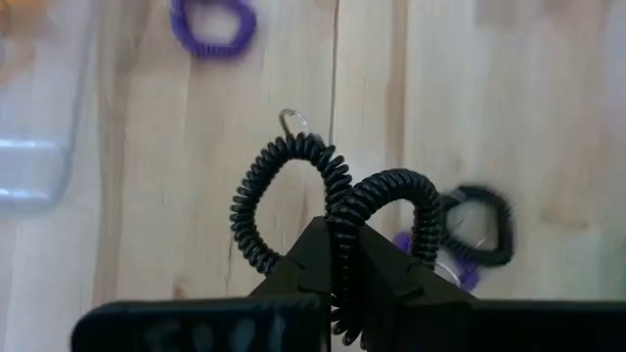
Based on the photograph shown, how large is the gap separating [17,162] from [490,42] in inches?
12.25

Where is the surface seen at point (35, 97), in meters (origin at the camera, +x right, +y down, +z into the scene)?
(-0.175, -0.050, 0.195)

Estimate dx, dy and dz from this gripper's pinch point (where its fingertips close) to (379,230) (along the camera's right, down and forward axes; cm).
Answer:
(2.8, 1.2, 8.1)

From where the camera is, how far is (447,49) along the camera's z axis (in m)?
0.21

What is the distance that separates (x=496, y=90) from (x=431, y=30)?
0.06 metres

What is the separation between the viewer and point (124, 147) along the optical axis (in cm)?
19.6

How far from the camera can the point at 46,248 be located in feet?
0.61

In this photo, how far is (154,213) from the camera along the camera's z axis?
19.4 centimetres

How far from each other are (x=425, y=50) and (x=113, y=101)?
0.20 meters

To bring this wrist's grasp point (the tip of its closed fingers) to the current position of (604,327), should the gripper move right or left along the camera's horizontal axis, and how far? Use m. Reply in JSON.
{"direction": "right", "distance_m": 0.024}

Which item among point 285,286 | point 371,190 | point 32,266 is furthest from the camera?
point 32,266

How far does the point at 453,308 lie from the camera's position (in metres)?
0.04

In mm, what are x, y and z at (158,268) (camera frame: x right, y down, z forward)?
(-95, 55, 191)

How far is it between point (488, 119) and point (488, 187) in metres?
0.04

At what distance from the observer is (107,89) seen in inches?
7.84

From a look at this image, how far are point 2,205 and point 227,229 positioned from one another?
0.438 ft

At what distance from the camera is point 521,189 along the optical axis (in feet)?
0.67

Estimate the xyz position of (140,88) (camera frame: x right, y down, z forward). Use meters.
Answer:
(-0.112, -0.057, 0.200)

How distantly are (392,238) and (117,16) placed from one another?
22.5 centimetres

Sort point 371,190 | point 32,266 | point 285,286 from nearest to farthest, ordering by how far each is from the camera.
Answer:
point 285,286 → point 371,190 → point 32,266

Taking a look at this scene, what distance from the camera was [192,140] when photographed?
199mm

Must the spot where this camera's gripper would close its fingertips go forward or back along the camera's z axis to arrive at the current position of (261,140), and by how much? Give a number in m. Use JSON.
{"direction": "forward", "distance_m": 0.090}

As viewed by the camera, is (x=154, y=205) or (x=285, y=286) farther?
(x=154, y=205)

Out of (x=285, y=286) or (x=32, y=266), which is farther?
(x=32, y=266)

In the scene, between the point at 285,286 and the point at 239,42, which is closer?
the point at 285,286

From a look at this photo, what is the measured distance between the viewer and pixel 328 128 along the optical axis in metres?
0.20

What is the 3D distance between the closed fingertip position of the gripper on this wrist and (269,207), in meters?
0.09
